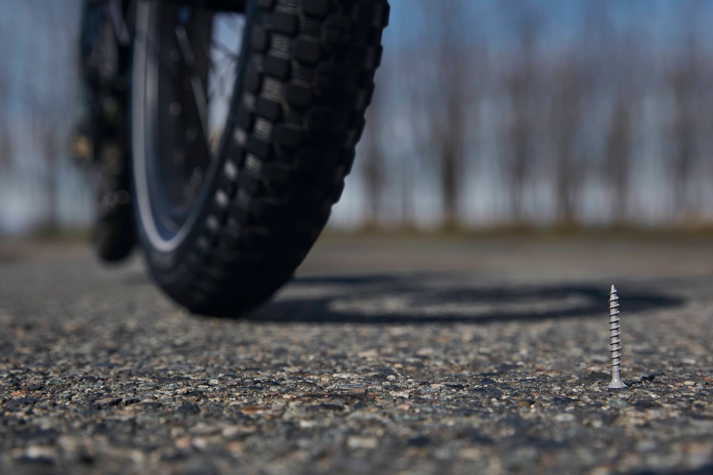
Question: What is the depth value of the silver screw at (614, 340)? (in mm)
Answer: Estimated at 318 mm.

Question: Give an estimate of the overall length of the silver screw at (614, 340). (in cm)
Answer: My estimate is 3.9 cm.

